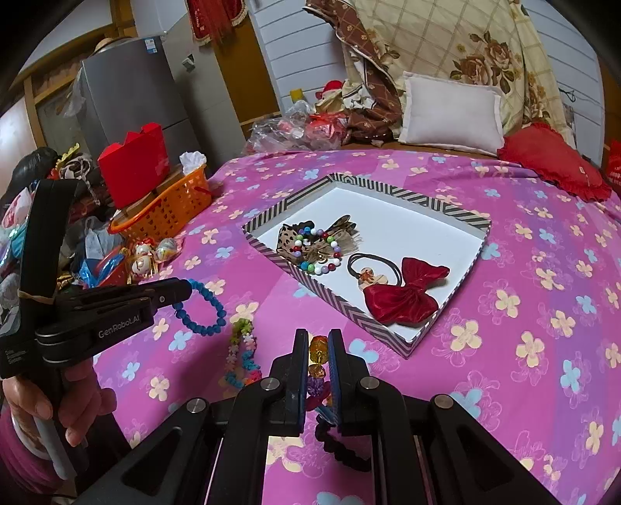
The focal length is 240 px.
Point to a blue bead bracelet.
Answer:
(205, 311)

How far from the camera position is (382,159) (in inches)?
21.73

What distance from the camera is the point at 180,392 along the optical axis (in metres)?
0.234

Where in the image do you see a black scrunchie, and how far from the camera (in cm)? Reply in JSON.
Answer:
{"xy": [342, 447], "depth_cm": 16.3}

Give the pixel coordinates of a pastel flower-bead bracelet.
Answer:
(243, 354)

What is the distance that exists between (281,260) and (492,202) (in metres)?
0.402

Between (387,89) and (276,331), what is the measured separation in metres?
0.971

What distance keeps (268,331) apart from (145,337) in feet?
0.749

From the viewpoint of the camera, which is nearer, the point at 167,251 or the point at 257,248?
the point at 257,248

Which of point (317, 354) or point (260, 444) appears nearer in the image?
point (260, 444)

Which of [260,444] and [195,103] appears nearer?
[260,444]

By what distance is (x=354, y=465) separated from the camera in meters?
0.148

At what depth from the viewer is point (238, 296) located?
32.9 cm

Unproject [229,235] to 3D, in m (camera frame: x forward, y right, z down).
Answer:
(0.453, -0.164, -0.081)

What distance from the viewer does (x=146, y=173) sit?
452 mm

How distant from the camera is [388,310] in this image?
0.738 ft

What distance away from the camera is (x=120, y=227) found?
427 mm

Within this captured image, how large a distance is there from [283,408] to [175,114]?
1596 millimetres

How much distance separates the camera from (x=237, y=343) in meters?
0.266

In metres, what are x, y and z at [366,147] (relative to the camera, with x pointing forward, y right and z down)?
(0.782, 0.200, -0.475)
